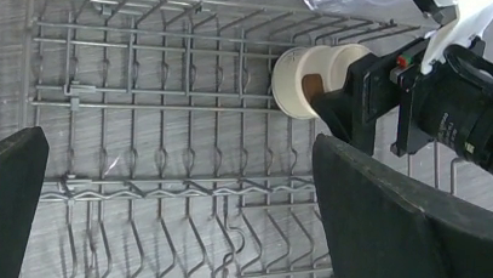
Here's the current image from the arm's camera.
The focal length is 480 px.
If the gripper moved sideways into the tan-brown opaque cup @ 308,72, which side of the gripper, left or right, would lead into the contact, as the camera sees it? -> Right.
Which edge of the image, right or left, is the tan-brown opaque cup @ 308,72 closer to than the gripper is? -> Right.
